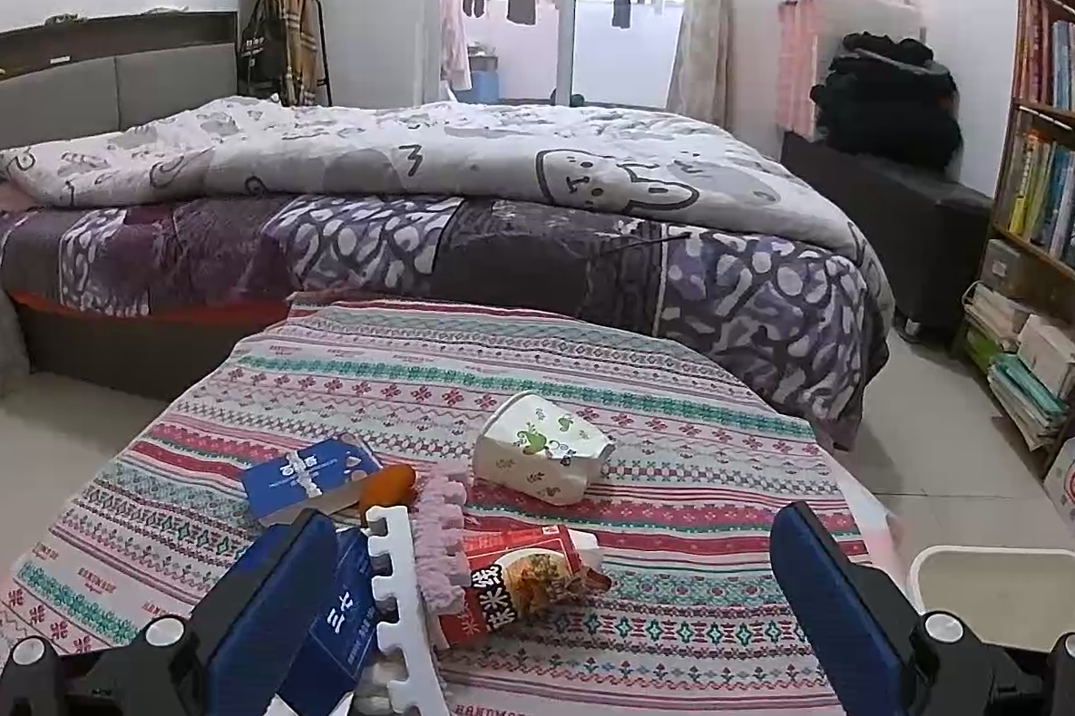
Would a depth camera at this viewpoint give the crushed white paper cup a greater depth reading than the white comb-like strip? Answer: yes
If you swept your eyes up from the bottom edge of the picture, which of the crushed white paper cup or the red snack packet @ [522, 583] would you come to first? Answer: the red snack packet
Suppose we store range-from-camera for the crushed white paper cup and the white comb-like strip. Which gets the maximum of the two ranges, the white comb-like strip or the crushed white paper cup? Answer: the crushed white paper cup
